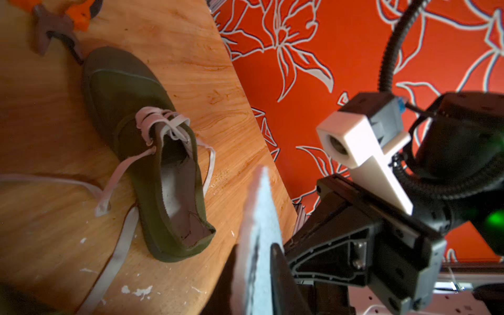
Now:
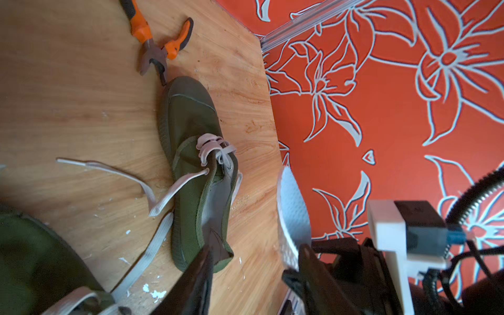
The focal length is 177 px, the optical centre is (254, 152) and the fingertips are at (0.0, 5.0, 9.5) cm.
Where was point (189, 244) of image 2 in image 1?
[158, 232]
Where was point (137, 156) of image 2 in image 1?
[69, 155]
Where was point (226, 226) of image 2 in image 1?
[205, 204]
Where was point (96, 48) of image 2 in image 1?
out of view
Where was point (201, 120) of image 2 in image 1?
[139, 95]
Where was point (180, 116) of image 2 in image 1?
[108, 95]
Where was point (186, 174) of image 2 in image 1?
[126, 158]
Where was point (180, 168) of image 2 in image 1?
[124, 155]
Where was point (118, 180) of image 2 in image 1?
[49, 187]
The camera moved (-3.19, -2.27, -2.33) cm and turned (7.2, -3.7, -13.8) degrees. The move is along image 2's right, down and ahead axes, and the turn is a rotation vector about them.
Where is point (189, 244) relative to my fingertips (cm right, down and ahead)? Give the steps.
In image 1: (158, 232)
Lens distortion: small
Corrected for the turn = (158, 232) rotated by (-7.2, 3.7, 13.8) degrees = (148, 232)
Disparity in x = 148 - 189 = -41 px
Pixels from centre = 148 - 254 = -106 px
Depth = (focal length * move right - pixels from centre * move ahead) / disparity = (177 * (-3.19) - (-106) * (-2.33)) / (-41) = (-564.63 - 246.98) / (-41) = -811.61 / (-41) = 19.8 cm
Right of the camera ≈ -7.4 cm
Down from the camera ≈ 9.6 cm
From the fingertips = (right, down, depth) - fingertips = (-7.4, 9.6, 19.8) - (0.0, 5.0, 9.5) = (-7.4, 4.6, 10.3) cm
Between the fingers? no
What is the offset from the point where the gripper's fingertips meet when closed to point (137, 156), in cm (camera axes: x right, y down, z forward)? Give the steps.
In image 1: (69, 155)
Lens distortion: small
Corrected for the turn = (69, 155) rotated by (-7.2, 3.7, 13.8) degrees = (94, 136)
Disparity in x = 94 - 137 = -43 px
Pixels from centre = 94 - 254 = -160 px
Depth = (focal length * move right - pixels from centre * move ahead) / disparity = (177 * (-3.19) - (-160) * (-2.33)) / (-43) = (-564.63 - 372.8) / (-43) = -937.43 / (-43) = 21.8 cm
Right of the camera ≈ -14.6 cm
Down from the camera ≈ 0.4 cm
From the fingertips = (right, down, depth) - fingertips = (-14.6, 0.4, 21.8) - (0.0, 5.0, 9.5) = (-14.6, -4.6, 12.3) cm
Between the fingers? no
